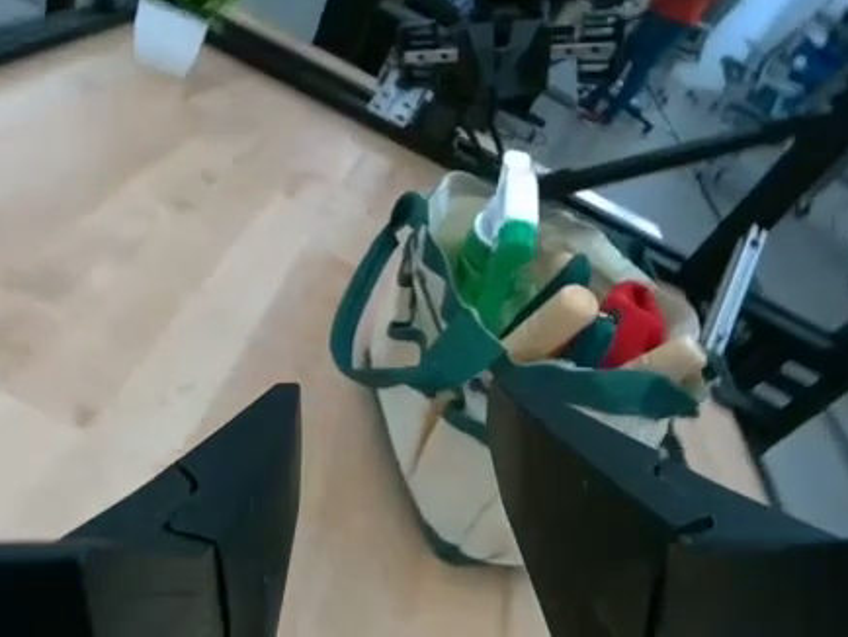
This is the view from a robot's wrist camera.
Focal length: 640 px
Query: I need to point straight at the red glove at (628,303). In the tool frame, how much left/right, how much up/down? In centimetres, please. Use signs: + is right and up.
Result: 14.8, -6.6
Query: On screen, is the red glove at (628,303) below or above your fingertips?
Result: above
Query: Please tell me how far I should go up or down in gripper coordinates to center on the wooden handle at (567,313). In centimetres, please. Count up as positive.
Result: -3.6
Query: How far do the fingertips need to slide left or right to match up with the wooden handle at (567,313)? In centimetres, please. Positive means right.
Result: 8.1
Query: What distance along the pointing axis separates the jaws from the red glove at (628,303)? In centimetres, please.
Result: 22.0
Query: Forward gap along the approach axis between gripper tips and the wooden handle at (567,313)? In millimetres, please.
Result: 131
